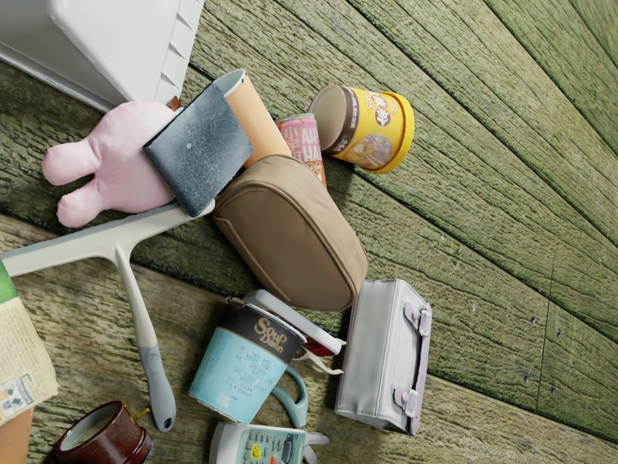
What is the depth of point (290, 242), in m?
0.667
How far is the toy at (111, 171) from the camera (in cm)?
61.4
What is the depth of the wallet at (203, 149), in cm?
64.0
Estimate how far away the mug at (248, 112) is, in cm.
72.4
